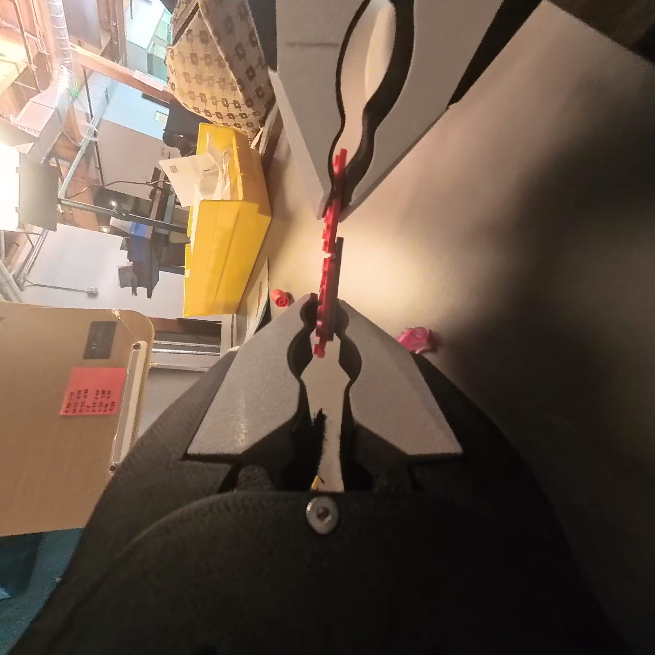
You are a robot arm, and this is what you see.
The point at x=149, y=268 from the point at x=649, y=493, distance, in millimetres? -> The distance separating the point at x=149, y=268 and the point at x=649, y=493 is roughly 2701mm.
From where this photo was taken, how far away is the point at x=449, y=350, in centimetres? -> The range from the camera to the point at x=449, y=350 is 12.2cm.
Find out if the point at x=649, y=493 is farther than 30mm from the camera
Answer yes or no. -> Yes
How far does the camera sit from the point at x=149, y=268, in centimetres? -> The depth of the point at x=149, y=268 is 223.6cm.
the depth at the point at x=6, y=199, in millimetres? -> The estimated depth of the point at x=6, y=199 from the camera is 708mm.
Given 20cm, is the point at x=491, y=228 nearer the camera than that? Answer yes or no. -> Yes
